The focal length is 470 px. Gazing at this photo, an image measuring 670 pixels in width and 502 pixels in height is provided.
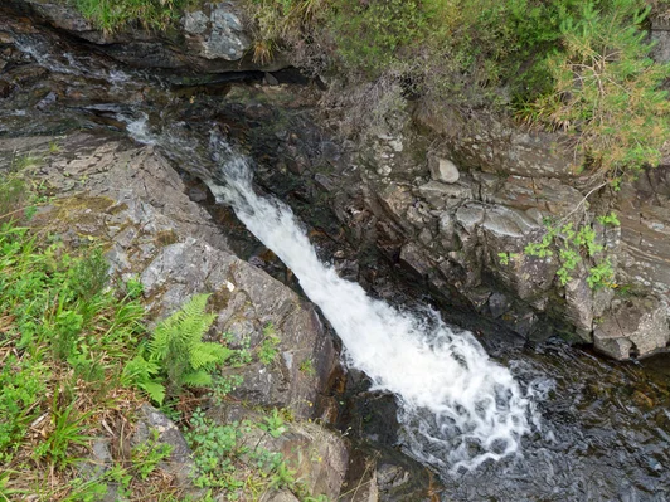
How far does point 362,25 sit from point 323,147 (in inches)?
67.0

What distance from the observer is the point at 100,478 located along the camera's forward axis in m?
3.19

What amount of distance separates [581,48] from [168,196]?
482 cm

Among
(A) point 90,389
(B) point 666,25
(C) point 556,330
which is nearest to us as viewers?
(A) point 90,389

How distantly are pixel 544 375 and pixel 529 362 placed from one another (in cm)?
24

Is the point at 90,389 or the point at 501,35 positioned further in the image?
the point at 501,35

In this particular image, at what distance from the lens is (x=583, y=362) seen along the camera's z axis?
6.26 meters

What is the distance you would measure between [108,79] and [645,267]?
792 centimetres

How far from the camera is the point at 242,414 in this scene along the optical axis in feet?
13.3

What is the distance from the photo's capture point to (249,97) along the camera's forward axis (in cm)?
678

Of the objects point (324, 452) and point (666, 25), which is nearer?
point (324, 452)

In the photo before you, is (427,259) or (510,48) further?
(427,259)

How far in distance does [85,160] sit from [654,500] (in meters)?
7.50

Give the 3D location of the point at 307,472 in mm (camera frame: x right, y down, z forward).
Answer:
(-232, 1904, 4024)

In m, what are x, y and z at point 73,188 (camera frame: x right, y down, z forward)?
(-2.87, -0.69, 5.15)

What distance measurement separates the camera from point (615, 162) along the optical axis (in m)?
5.39

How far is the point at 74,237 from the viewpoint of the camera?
4.55 meters

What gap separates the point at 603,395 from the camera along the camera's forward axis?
593 centimetres

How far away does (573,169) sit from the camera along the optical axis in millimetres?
5617

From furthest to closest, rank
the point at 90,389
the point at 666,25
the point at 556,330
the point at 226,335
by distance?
1. the point at 556,330
2. the point at 666,25
3. the point at 226,335
4. the point at 90,389

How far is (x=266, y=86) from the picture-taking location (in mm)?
6761

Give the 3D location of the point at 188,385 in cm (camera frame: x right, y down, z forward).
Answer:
(-124, 114, 398)

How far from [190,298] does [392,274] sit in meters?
3.22
